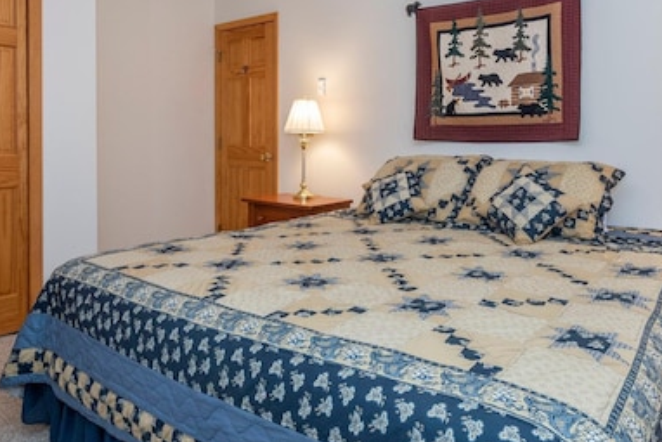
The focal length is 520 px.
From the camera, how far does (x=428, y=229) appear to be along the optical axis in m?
2.59

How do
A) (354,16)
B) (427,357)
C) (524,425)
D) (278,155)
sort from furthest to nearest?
(278,155)
(354,16)
(427,357)
(524,425)

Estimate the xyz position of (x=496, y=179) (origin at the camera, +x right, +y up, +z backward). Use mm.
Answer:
(852, 217, -2610)

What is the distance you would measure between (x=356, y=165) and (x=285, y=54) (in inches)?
45.6

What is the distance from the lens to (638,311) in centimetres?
136

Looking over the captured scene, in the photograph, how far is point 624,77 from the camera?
2.55 m

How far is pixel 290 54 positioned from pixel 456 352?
3475mm

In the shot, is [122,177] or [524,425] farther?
[122,177]

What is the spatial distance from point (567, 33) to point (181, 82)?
10.8 ft

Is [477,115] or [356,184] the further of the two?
[356,184]

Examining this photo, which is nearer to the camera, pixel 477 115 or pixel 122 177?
pixel 477 115

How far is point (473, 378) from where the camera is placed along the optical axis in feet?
3.29

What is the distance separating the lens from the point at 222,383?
4.23 ft

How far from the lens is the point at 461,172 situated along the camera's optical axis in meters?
2.77

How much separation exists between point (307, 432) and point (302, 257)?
91 cm

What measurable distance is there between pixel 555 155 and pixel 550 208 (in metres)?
0.71

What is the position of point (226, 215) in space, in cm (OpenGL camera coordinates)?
(-96, 7, -498)

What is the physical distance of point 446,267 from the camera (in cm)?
184

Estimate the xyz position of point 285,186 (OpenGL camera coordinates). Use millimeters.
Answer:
(-367, 298, -4336)

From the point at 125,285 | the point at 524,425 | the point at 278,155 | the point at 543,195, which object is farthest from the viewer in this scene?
the point at 278,155

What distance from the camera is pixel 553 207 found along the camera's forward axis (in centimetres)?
227

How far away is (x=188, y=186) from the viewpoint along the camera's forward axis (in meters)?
4.83

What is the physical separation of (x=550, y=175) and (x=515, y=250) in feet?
1.88
